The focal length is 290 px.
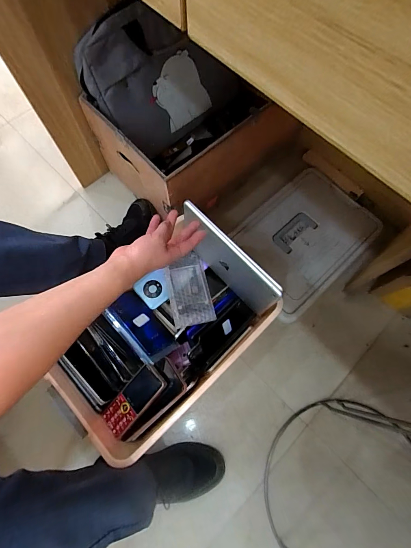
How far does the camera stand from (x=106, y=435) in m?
0.51

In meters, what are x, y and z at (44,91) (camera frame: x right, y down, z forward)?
(-0.326, -0.370, 0.595)

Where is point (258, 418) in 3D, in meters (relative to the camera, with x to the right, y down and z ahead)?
(0.118, 0.326, 0.660)

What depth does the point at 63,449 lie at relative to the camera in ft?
2.04

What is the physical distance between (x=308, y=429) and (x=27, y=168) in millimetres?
1031

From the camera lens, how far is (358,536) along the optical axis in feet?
1.97

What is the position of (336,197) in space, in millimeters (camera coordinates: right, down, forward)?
(371, -215, 829)

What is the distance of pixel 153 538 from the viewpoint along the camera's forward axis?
59.7 centimetres

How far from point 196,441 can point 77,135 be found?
75.4 cm

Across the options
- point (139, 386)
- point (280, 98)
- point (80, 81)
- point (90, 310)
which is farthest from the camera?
point (80, 81)

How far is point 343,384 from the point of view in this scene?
68.8 cm

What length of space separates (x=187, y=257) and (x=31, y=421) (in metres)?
0.50

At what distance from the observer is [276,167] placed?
0.88 meters

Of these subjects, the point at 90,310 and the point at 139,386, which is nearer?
the point at 90,310

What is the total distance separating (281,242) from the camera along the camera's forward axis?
781 millimetres

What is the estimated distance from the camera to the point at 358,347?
28.48 inches

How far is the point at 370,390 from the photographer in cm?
68.9

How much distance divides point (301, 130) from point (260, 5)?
0.81 metres

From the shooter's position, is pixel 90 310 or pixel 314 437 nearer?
pixel 90 310

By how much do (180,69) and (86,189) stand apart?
0.40 metres

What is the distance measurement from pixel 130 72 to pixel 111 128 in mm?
141

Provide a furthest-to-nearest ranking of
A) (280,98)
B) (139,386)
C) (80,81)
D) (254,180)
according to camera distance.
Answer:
(254,180) → (80,81) → (139,386) → (280,98)

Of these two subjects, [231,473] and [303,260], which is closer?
[231,473]
